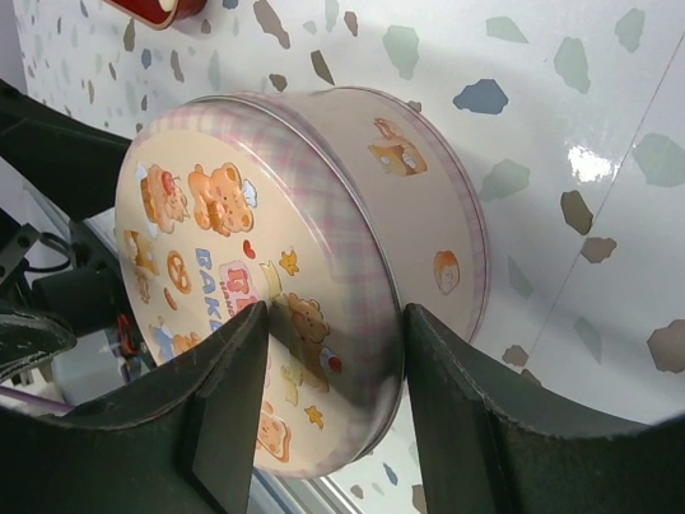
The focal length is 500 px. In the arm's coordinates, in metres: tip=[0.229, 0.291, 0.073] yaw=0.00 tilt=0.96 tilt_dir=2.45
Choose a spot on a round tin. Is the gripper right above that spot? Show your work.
Round tin: pixel (325, 206)
Where the gripper would land: (335, 316)
Gap right in the picture ≈ 0.004 m
Gap up in the picture ≈ 0.035 m
Picture right, in the arm's axes = (cos(yaw), sin(yaw)) = (cos(0.00), sin(0.00)) = (1.000, 0.000)
Picture up, in the arm's axes = (-sin(yaw), cos(yaw)) = (0.000, 1.000)
Move = gap right · picture right + gap up · picture up = 0.004 · (1.000, 0.000) + 0.035 · (0.000, 1.000) = (0.004, 0.035) m
New position = tip + move = (0.229, 0.291) + (0.004, 0.035) = (0.233, 0.326) m
Distance to move = √(0.004² + 0.035²) = 0.035 m
Lined up (within 0.02 m)? 0.035 ≥ 0.02, so no
